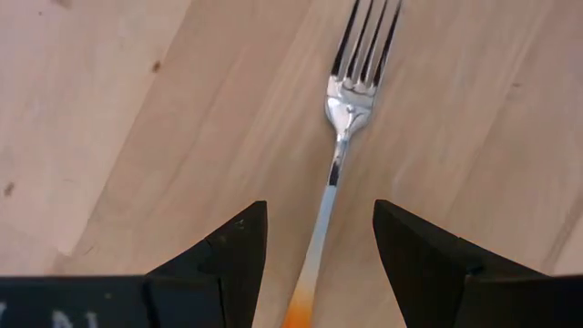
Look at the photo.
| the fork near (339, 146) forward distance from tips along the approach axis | 0.8 inches. |
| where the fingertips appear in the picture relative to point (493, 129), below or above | Below. |
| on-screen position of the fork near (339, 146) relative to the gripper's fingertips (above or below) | Above. |
